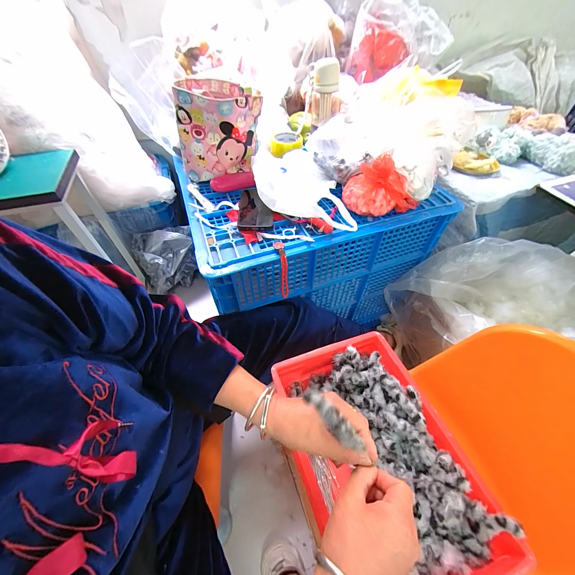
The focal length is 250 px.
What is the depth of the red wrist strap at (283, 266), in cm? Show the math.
Opposite edges: (278, 241), (287, 297)
Real span: about 12.6 cm
Span in pixels = sqrt((287 - 278)^2 + (297 - 241)^2) = 57 px
Distance from the camera = focal length * real span / span in pixels = 250 * 12.6 / 57 = 55.3 cm
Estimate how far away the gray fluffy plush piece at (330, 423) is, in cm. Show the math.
Opposite edges: (306, 391), (362, 452)
Real span: about 9.2 cm
Span in pixels = sqrt((362 - 306)^2 + (452 - 391)^2) = 83 px
Distance from the camera = focal length * real span / span in pixels = 250 * 9.2 / 83 = 27.7 cm
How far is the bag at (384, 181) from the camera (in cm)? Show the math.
Opposite edges: (347, 208), (405, 178)
Real span: about 15.1 cm
Span in pixels = sqrt((405 - 347)^2 + (208 - 178)^2) = 65 px
Distance from the camera = focal length * real span / span in pixels = 250 * 15.1 / 65 = 58.1 cm
